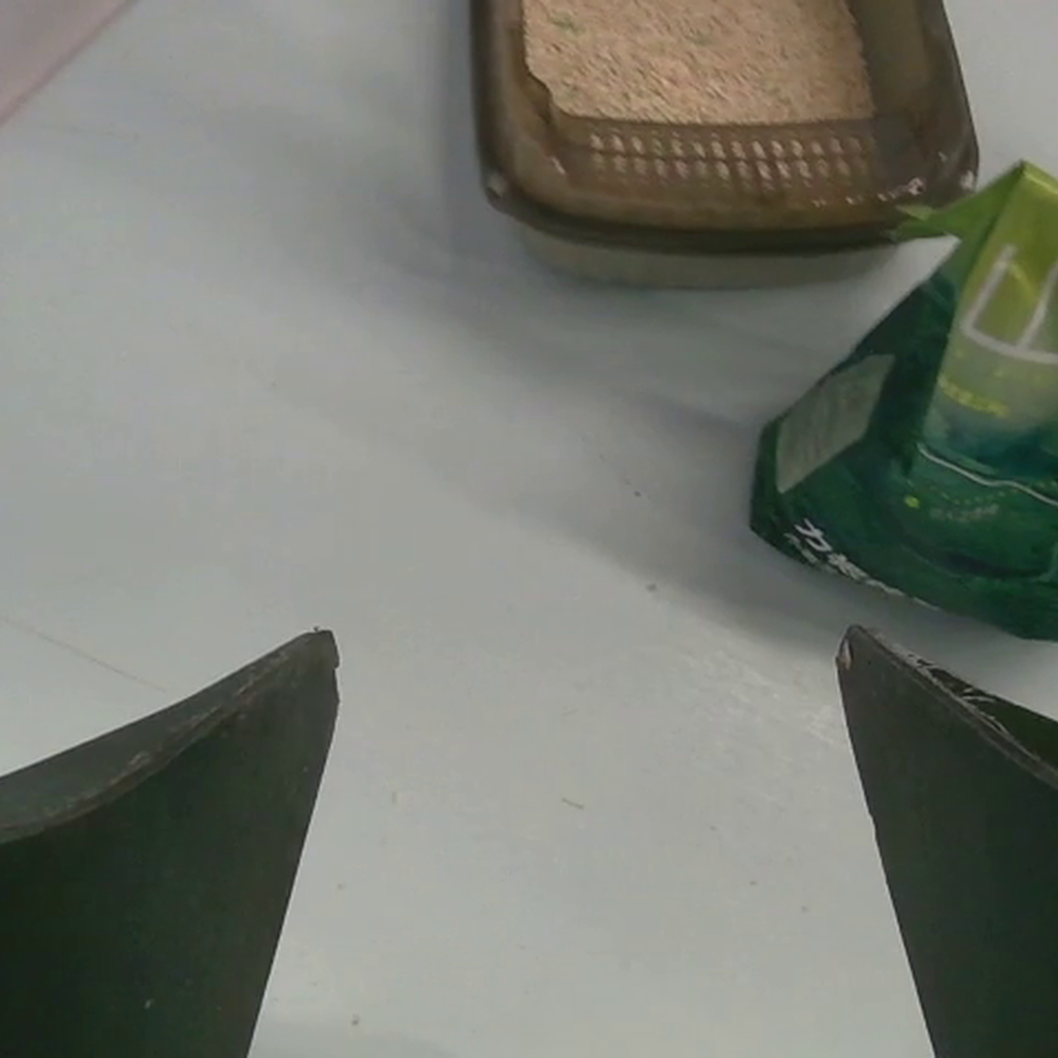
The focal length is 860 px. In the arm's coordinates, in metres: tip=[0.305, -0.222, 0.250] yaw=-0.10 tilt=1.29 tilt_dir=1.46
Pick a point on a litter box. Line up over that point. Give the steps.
Litter box: at (642, 164)
Spot straight below the gripper: (573, 798)
Error right in the image: about 0.030 m
Error up in the image: about 0.285 m
Image right, in the arm's axes = (cos(yaw), sin(yaw)) = (cos(-0.10), sin(-0.10)) = (0.995, -0.100)
Image up, in the arm's axes = (-sin(yaw), cos(yaw)) = (0.100, 0.995)
Move = error right * image right + error up * image up = 0.030 * (0.995, -0.100) + 0.285 * (0.100, 0.995) = (0.058, 0.281) m
Goal = tip + move = (0.305, -0.222) + (0.058, 0.281) = (0.363, 0.059) m
Distance to move = sqrt(0.058^2 + 0.281^2) = 0.287 m
Already lined up (within 0.02 m)? 0.287 >= 0.02, so no
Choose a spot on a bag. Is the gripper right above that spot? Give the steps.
Bag: at (1048, 452)
Spot straight below the gripper: (573, 798)
Error right in the image: about 0.161 m
Error up in the image: about 0.100 m
Image right, in the arm's axes = (cos(yaw), sin(yaw)) = (cos(-0.10), sin(-0.10)) = (0.995, -0.100)
Image up, in the arm's axes = (-sin(yaw), cos(yaw)) = (0.100, 0.995)
Move = error right * image right + error up * image up = 0.161 * (0.995, -0.100) + 0.100 * (0.100, 0.995) = (0.170, 0.083) m
Goal = tip + move = (0.305, -0.222) + (0.170, 0.083) = (0.475, -0.139) m
Distance to move = sqrt(0.170^2 + 0.083^2) = 0.189 m
Lined up (within 0.02 m)? 0.189 >= 0.02, so no
